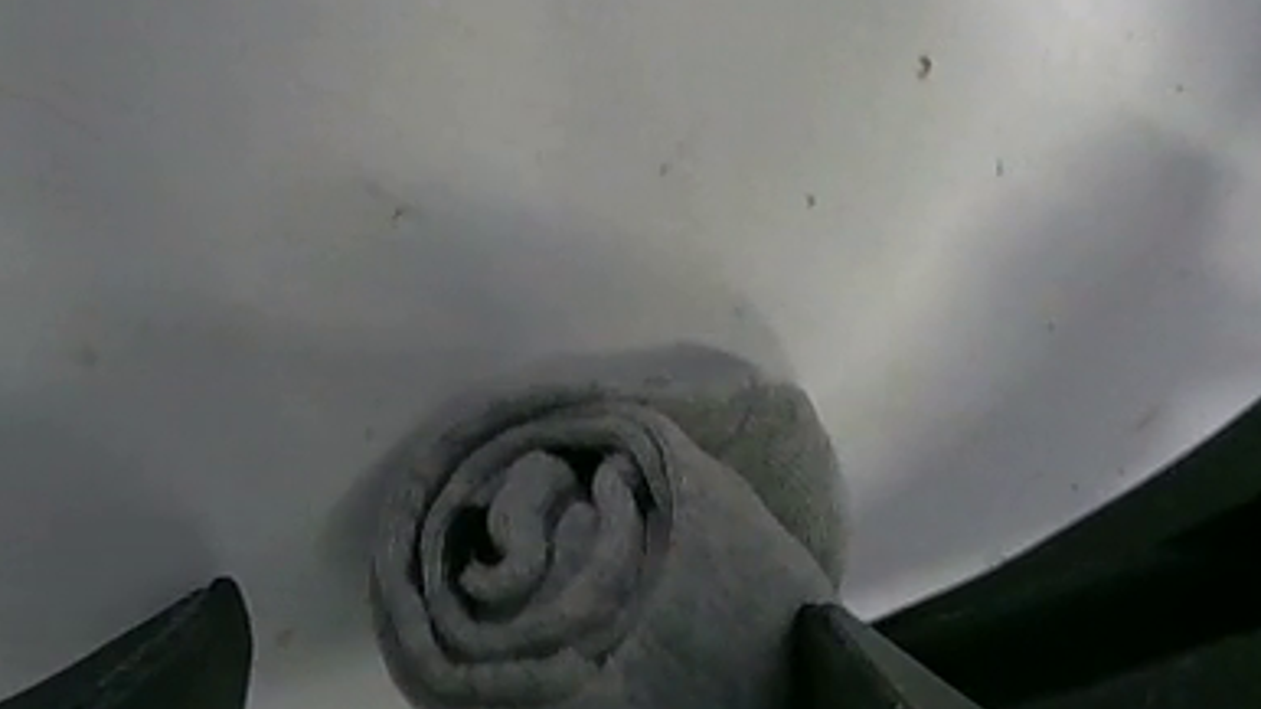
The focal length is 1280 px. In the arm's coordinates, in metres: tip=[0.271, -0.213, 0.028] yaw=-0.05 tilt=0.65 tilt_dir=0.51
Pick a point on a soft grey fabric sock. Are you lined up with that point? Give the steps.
Soft grey fabric sock: at (605, 537)
Where the gripper would land if lowered straight down: (516, 624)
Offset right in the image ≈ 0.008 m
Offset up in the image ≈ 0.011 m
Image right, in the arm's axes = (cos(yaw), sin(yaw)) = (cos(-0.05), sin(-0.05)) = (0.999, -0.050)
Image up, in the arm's axes = (-sin(yaw), cos(yaw)) = (0.050, 0.999)
Move = offset right × image right + offset up × image up = 0.008 × (0.999, -0.050) + 0.011 × (0.050, 0.999) = (0.009, 0.011) m
New position = tip + move = (0.271, -0.213) + (0.009, 0.011) = (0.280, -0.202) m
Distance to move = √(0.009² + 0.011²) = 0.014 m
Lined up (within 0.02 m)? 0.014 < 0.02, so yes
